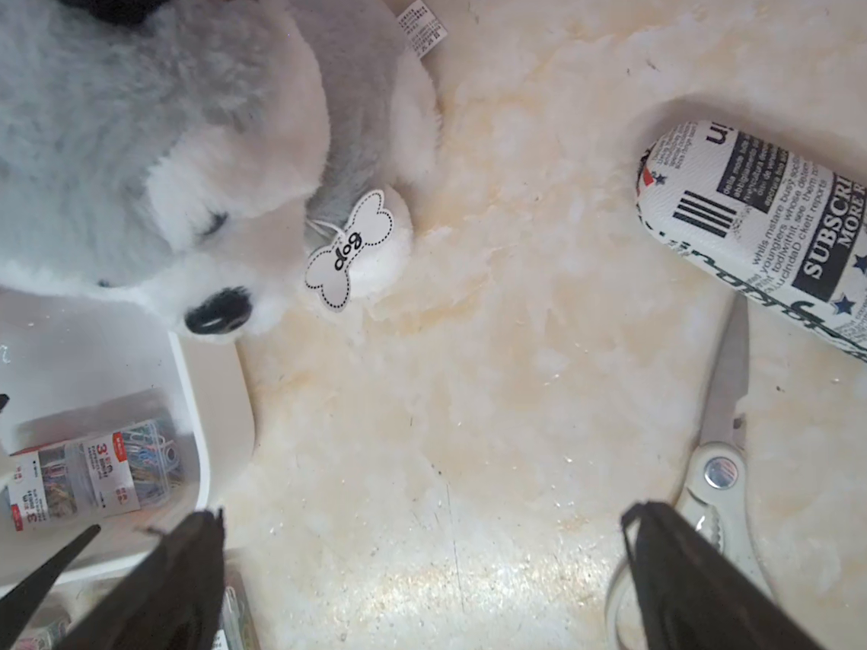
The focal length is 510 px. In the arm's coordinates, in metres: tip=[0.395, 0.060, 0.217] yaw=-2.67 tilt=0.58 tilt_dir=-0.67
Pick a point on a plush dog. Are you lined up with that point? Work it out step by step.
Plush dog: pixel (125, 125)
Where the gripper would land: (520, 375)
Gap right in the image ≈ -0.069 m
Gap up in the image ≈ 0.079 m
Image right, in the arm's axes = (cos(yaw), sin(yaw)) = (cos(-2.67), sin(-2.67)) = (-0.891, -0.454)
Image up, in the arm's axes = (-sin(yaw), cos(yaw)) = (0.454, -0.891)
Move = gap right · image right + gap up · image up = -0.069 · (-0.891, -0.454) + 0.079 · (0.454, -0.891) = (0.097, -0.039) m
New position = tip + move = (0.395, 0.060) + (0.097, -0.039) = (0.492, 0.021) m
Length of the move = √(0.097² + (-0.039)²) = 0.105 m
Lined up (within 0.02 m)? 0.105 ≥ 0.02, so no
